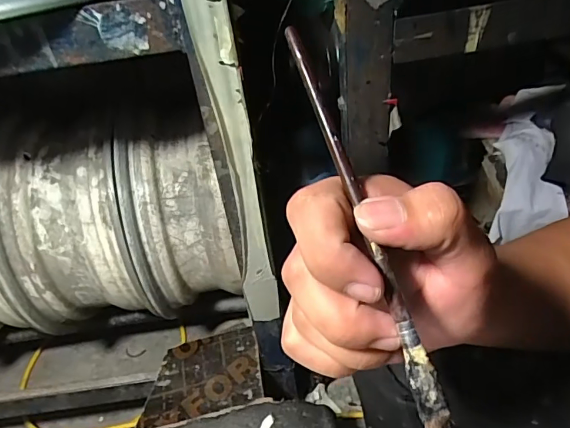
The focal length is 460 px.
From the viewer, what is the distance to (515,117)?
78.1cm

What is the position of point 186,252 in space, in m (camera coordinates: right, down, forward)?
(-0.146, 0.057, 0.680)

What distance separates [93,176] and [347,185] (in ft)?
1.825

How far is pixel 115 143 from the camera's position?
2.098 feet

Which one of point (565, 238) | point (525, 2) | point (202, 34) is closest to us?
point (565, 238)

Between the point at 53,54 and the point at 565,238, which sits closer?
the point at 565,238

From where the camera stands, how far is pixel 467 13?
45.2 cm

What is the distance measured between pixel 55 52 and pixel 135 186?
0.252 metres

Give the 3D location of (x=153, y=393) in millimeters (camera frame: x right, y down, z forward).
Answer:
(-202, 275, 705)

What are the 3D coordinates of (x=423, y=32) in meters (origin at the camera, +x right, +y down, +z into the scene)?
(0.140, -0.184, 0.460)

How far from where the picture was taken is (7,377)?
3.238 feet

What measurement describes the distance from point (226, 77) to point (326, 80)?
804mm

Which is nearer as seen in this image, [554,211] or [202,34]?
[202,34]

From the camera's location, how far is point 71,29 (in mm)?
397

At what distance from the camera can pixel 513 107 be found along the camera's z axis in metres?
0.804

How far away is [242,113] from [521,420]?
0.361 metres

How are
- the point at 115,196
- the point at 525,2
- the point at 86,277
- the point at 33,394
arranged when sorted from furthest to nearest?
1. the point at 33,394
2. the point at 86,277
3. the point at 115,196
4. the point at 525,2

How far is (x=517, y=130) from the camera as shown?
74.8cm

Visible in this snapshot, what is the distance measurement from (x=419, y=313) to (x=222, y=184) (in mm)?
345

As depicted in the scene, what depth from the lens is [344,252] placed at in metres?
0.161

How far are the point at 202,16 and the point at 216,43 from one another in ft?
0.085

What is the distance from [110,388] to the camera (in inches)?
29.27

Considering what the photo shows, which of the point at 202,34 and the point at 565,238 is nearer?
the point at 565,238
